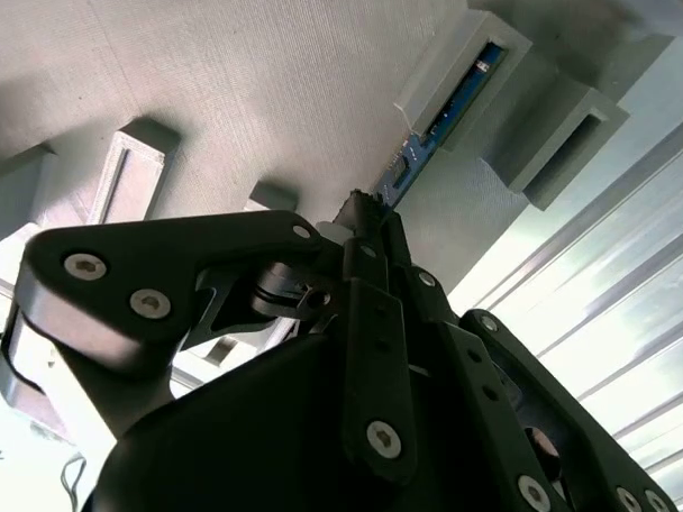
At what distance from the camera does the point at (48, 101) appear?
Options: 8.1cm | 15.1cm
15.1cm
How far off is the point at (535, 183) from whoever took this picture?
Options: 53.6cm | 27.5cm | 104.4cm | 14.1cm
14.1cm
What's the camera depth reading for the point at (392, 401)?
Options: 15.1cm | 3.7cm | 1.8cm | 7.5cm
7.5cm
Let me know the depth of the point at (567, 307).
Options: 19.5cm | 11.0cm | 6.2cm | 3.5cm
19.5cm
